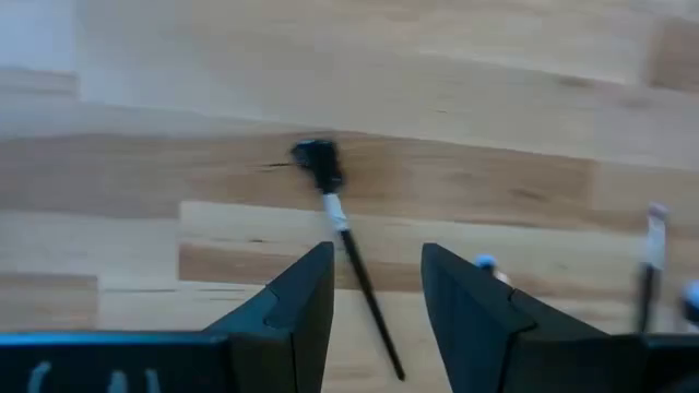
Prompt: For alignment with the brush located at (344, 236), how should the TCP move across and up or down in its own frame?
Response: Left: 0.6 in; down: 1.2 in.

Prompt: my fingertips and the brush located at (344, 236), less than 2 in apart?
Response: No.

